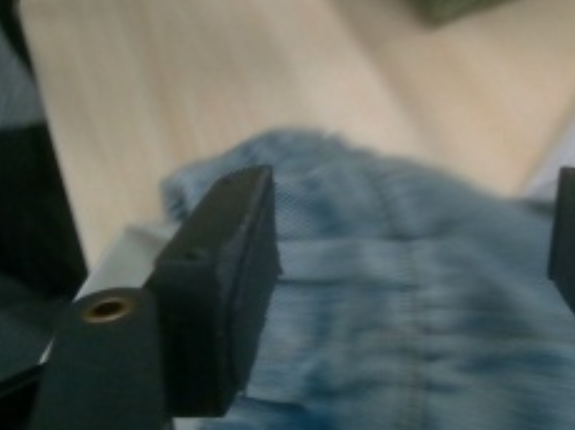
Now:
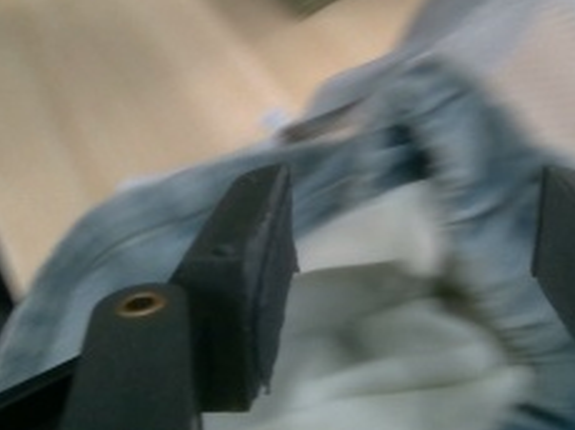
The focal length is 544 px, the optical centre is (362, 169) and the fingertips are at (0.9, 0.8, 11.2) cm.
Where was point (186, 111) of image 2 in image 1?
[290, 104]
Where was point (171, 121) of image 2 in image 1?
[273, 112]
